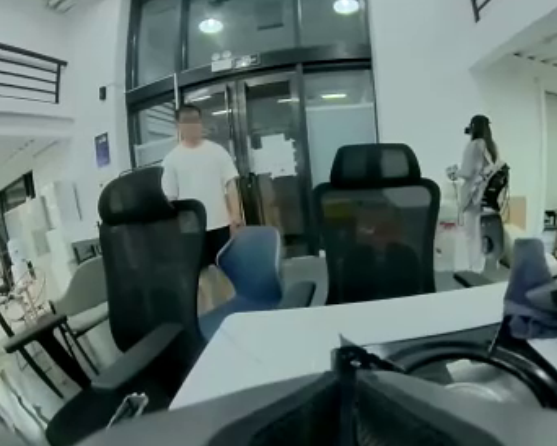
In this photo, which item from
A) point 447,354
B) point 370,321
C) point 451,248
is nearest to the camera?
point 447,354

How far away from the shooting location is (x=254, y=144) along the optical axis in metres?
3.300

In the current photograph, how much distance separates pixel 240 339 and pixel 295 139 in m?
3.048

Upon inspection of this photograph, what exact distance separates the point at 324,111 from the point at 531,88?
290.8 centimetres

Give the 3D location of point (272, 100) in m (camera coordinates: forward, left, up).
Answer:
(3.160, 0.126, 1.605)

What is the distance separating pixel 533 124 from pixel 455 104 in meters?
1.251

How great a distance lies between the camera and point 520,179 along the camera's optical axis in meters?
2.272

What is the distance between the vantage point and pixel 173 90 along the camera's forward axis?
11.023 ft

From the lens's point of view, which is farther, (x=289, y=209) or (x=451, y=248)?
(x=289, y=209)

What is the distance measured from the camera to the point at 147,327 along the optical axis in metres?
0.818

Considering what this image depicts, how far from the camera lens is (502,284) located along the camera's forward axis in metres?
0.399

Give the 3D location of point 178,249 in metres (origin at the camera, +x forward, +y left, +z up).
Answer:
(0.806, 0.326, -0.081)

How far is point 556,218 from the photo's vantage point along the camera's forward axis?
2.213 meters

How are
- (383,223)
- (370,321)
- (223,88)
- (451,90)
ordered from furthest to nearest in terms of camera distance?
(223,88) > (451,90) > (383,223) > (370,321)

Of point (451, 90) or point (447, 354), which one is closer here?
point (447, 354)

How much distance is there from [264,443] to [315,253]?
11.066ft

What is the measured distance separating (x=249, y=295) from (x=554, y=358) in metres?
1.313

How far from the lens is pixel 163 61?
3.418 meters

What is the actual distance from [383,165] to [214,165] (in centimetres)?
135.3

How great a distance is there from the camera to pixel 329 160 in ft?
10.337

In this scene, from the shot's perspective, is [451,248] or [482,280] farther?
[451,248]

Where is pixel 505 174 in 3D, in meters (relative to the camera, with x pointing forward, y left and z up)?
(1.537, -1.904, 0.491)

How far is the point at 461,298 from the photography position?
391 mm
